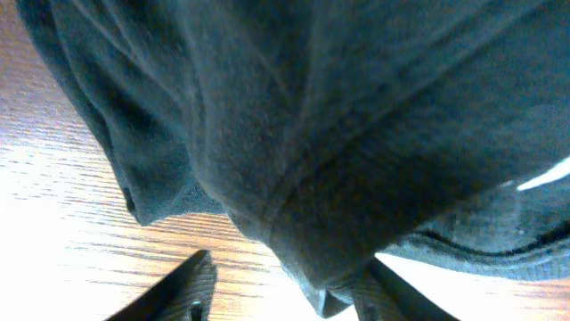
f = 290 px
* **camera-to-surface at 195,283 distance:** 7.9cm.
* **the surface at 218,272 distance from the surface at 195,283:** 7.3cm.
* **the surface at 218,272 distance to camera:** 14.7cm.
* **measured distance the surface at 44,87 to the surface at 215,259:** 10.1cm.
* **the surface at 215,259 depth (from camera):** 14.4cm.
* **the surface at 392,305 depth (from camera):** 6.4cm.
